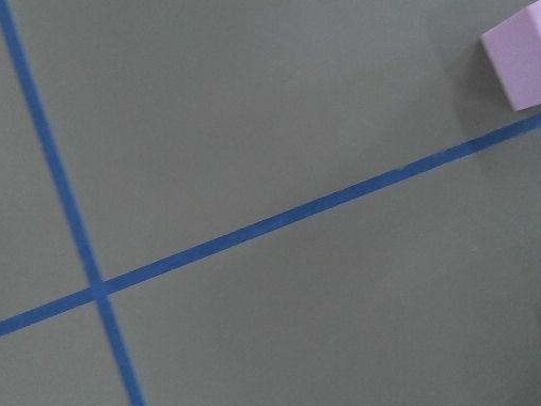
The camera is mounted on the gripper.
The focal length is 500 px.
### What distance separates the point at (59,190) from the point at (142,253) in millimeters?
75

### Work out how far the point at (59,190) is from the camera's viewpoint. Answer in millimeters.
353

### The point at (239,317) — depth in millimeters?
363

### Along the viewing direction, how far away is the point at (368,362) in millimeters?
370

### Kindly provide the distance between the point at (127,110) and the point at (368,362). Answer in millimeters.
256

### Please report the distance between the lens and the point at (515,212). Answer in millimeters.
378

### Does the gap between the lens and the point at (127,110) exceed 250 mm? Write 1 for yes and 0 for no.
1

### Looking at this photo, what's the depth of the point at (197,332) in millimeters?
361

